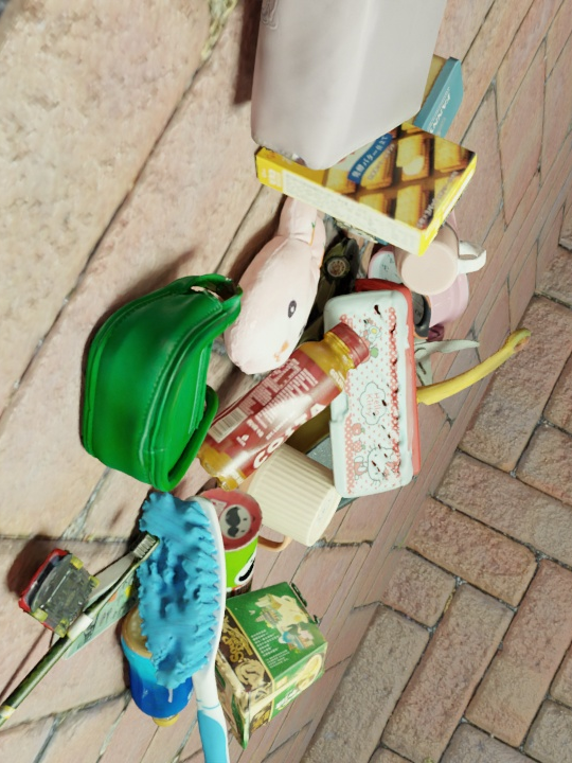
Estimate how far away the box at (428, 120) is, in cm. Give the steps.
Opposite edges: (461, 61), (358, 237)
Physical size ≈ 18.7 cm
Size in pixels = √((461 - 358)² + (237 - 61)²) = 204 px
Focal length ≈ 970 px
Depth = focal length · physical size / size in pixels = 970 · 18.7 / 204 = 88.9 cm
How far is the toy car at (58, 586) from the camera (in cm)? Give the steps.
Opposite edges: (81, 560), (38, 621)
Physical size ≈ 5.2 cm
Size in pixels = √((81 - 38)² + (621 - 560)²) = 75 px
Depth = focal length · physical size / size in pixels = 970 · 5.2 / 75 = 67.3 cm
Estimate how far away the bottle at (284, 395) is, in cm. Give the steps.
Opposite edges: (205, 471), (357, 334)
Physical size ≈ 17.8 cm
Size in pixels = √((357 - 205)² + (471 - 334)²) = 205 px
Depth = focal length · physical size / size in pixels = 970 · 17.8 / 205 = 84.2 cm
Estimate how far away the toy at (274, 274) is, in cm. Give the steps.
Opposite edges: (305, 203), (249, 374)
Physical size ≈ 14.8 cm
Size in pixels = √((305 - 249)² + (374 - 203)²) = 180 px
Depth = focal length · physical size / size in pixels = 970 · 14.8 / 180 = 79.8 cm
